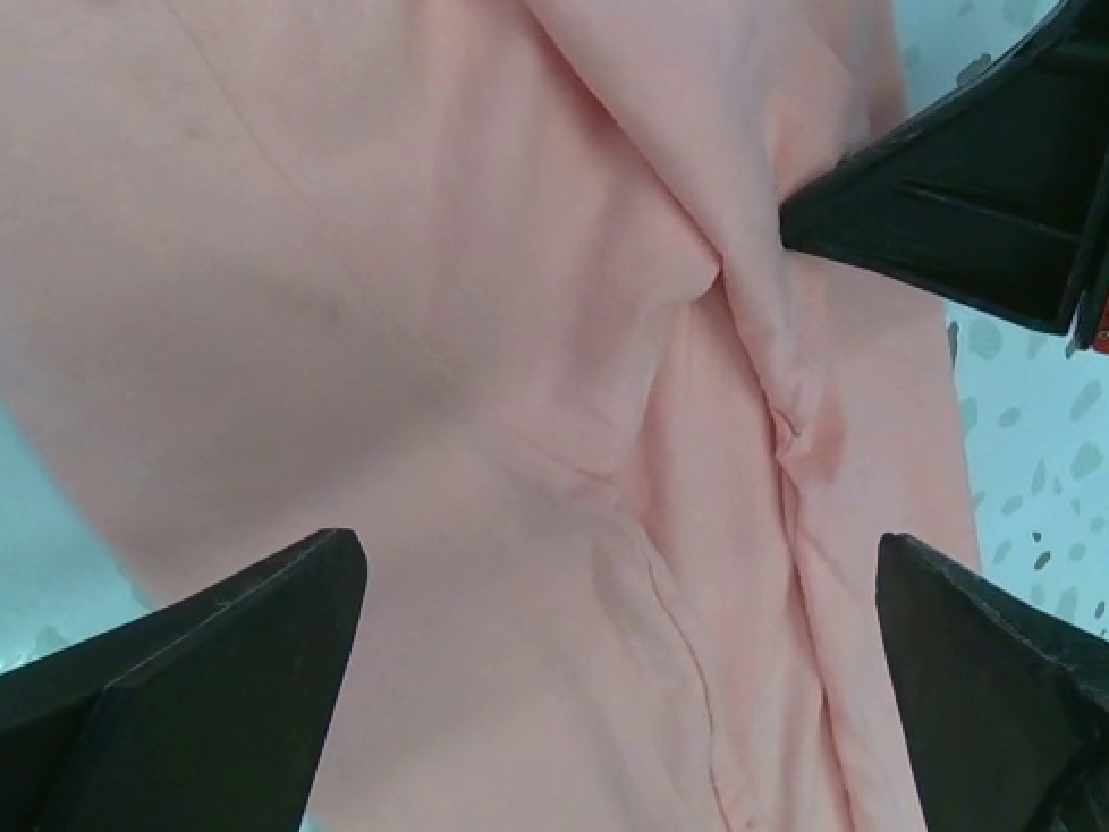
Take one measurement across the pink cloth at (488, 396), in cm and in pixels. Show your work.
True size ≈ 25.8 cm
Edges: (5, 396), (951, 396)
Apparent size = 951 - 5 = 946 px
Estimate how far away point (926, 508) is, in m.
0.299
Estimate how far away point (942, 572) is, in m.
0.120
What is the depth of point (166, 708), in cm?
8.8
